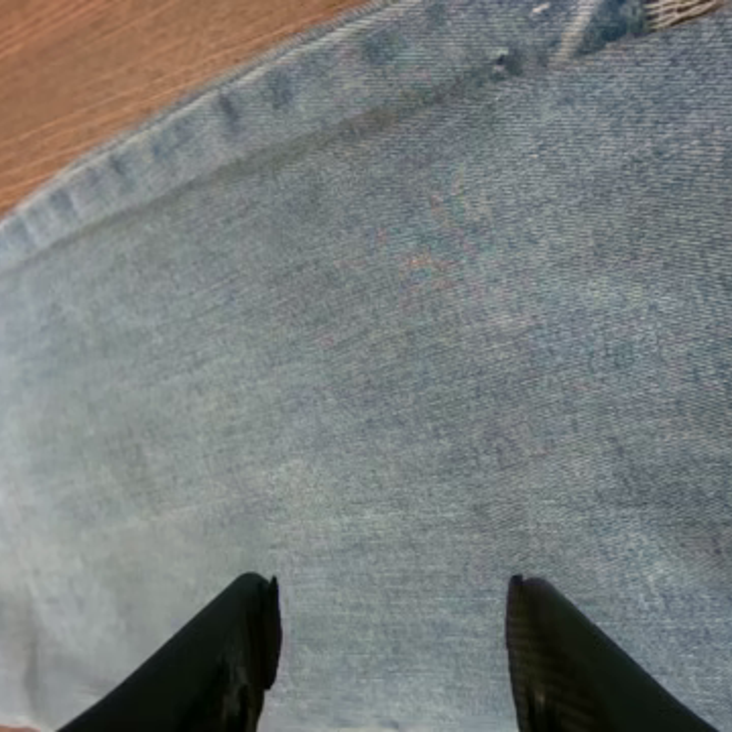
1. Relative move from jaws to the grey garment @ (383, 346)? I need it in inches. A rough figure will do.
0 in to the left / 0 in up / 3 in forward.
